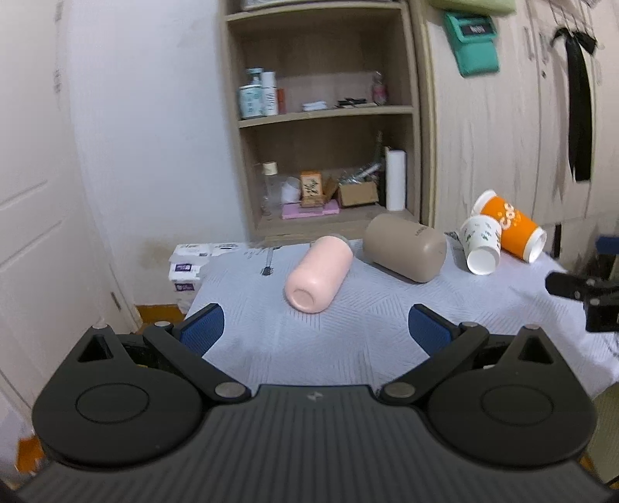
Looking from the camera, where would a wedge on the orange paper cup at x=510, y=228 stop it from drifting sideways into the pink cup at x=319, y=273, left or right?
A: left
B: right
A
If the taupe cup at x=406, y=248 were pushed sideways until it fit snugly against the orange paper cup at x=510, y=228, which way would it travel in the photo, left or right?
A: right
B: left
A
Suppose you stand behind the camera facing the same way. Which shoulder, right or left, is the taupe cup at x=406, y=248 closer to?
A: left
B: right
B
